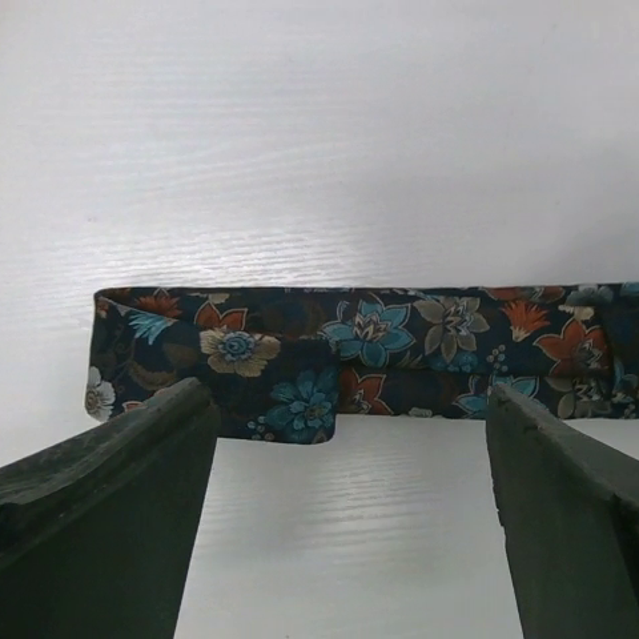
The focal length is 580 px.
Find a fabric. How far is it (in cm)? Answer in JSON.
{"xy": [301, 353], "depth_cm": 20.5}
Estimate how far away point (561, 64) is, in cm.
27.3
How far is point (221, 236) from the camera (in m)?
0.25
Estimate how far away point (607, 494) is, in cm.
7.6
